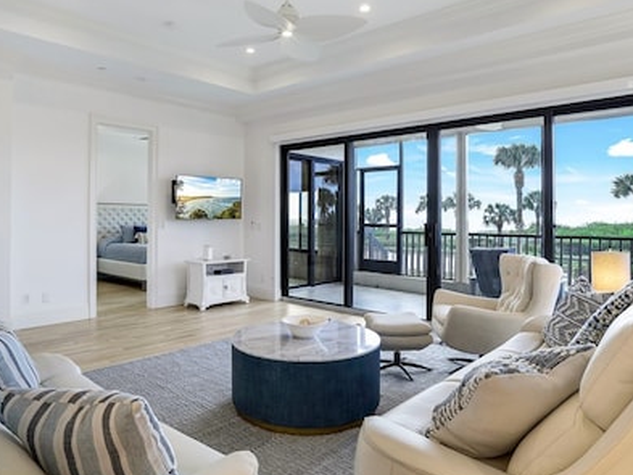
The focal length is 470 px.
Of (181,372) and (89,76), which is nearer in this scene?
(181,372)

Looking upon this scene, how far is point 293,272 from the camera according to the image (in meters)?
7.04

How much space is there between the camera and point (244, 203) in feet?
23.8

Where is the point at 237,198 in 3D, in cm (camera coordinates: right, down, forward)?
(-121, -59, 698)

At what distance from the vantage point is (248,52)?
5266 mm

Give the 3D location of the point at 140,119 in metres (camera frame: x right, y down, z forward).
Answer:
(-2.30, -1.54, 5.92)

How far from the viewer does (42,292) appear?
5103mm

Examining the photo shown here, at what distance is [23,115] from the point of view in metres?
4.88

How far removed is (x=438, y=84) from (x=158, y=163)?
3639 mm

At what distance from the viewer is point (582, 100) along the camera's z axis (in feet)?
14.5

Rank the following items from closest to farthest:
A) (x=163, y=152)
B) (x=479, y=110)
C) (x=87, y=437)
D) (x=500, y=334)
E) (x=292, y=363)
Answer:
(x=87, y=437), (x=292, y=363), (x=500, y=334), (x=479, y=110), (x=163, y=152)

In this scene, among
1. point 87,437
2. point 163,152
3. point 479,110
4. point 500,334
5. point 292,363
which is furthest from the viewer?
point 163,152

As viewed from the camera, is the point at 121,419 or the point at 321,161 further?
the point at 321,161

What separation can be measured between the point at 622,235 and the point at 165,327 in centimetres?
463

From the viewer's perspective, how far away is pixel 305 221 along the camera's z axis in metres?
6.96

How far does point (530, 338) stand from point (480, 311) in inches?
21.3

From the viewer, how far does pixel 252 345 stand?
2999mm

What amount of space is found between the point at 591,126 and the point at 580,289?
2482mm

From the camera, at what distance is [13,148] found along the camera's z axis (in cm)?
480

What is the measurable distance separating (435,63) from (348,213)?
2.23 meters

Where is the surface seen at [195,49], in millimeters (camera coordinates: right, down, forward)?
(-1373, -2130, 5137)

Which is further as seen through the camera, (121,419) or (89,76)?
(89,76)

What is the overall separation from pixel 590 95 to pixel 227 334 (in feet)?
13.5
